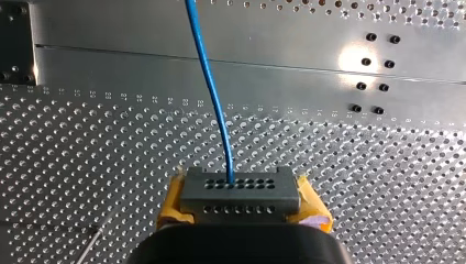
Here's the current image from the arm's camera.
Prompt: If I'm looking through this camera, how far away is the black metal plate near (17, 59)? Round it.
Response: 41 centimeters.

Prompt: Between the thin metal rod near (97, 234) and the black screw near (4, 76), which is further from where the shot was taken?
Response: The thin metal rod.

